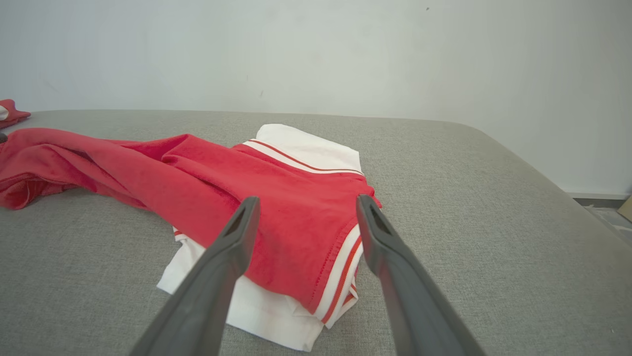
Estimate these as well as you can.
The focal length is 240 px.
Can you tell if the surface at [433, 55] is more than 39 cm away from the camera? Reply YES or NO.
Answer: YES
